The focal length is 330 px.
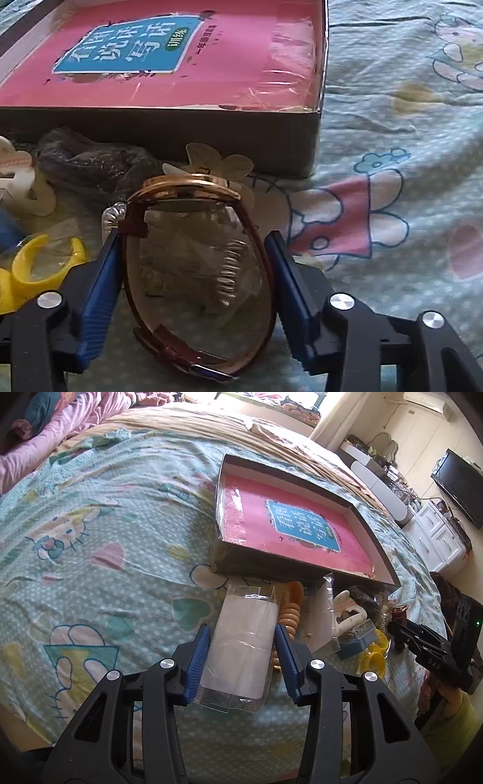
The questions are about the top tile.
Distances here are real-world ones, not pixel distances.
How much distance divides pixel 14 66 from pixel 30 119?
0.175 meters

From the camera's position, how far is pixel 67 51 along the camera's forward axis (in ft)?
0.815

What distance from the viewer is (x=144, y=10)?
0.280 metres

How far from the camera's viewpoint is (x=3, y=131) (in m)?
0.175

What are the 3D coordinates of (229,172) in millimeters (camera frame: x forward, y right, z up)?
(139, -5, 10)

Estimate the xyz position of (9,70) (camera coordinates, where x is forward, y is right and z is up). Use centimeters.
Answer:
(25.2, -23.6, 12.5)

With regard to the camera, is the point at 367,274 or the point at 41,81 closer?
the point at 367,274

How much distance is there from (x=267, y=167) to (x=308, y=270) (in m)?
0.068

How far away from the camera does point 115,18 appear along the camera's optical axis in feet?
0.923

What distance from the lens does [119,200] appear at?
0.135 metres

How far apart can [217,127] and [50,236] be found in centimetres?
9.5

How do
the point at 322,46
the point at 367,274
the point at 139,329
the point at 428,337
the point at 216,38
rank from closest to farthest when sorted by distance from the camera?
the point at 428,337, the point at 139,329, the point at 367,274, the point at 322,46, the point at 216,38

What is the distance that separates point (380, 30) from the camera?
0.217 metres

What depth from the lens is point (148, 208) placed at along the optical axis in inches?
4.42

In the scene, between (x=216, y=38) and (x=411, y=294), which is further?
(x=216, y=38)

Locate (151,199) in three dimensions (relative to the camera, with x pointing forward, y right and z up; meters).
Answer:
(0.101, -0.029, -0.001)

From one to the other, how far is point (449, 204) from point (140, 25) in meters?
0.275

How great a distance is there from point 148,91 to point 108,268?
0.472 feet

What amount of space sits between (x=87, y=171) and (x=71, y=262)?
4.4 centimetres

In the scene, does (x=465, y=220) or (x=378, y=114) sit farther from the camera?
(x=378, y=114)

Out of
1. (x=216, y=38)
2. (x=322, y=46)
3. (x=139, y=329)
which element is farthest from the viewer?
(x=216, y=38)

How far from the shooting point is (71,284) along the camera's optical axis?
0.081 meters

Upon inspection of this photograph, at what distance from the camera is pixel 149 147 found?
15.0cm
